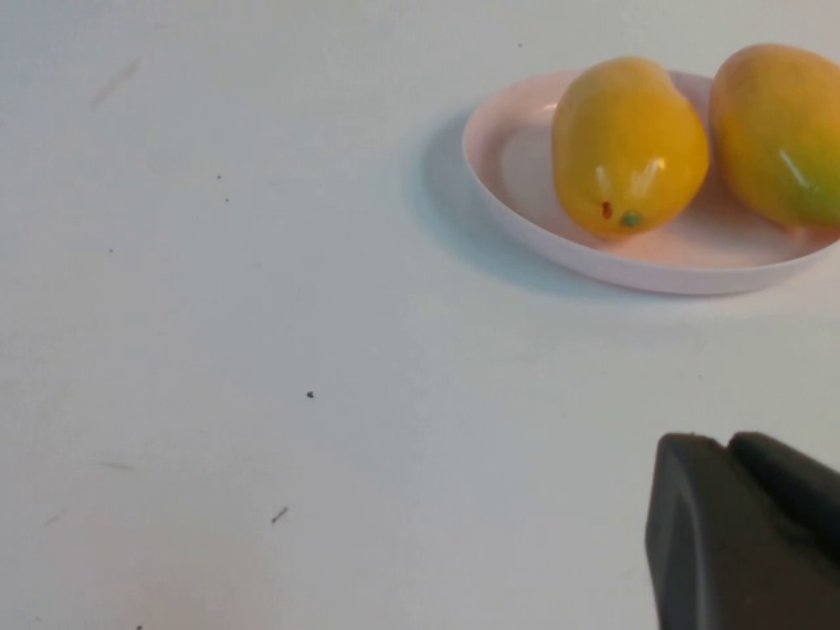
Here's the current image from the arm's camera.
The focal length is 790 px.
**Question:** Looking at the picture, what's the actual width of the yellow fruit at x=628, y=137? Measure in millimetres. Answer in JSON.
**Answer:** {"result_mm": 63}

**Question:** Straight-line distance, the yellow fruit at x=628, y=137 to the pink plate at x=718, y=248? Measure in millimetres. Answer in JSON.
**Answer:** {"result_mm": 72}

**Question:** distance from camera to the pink plate at x=718, y=248? Measure in millimetres. Answer in JSON.
**Answer:** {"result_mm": 349}

**Question:** distance camera the yellow fruit at x=628, y=137
Measure in millimetres. Answer in JSON.
**Answer:** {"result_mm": 316}

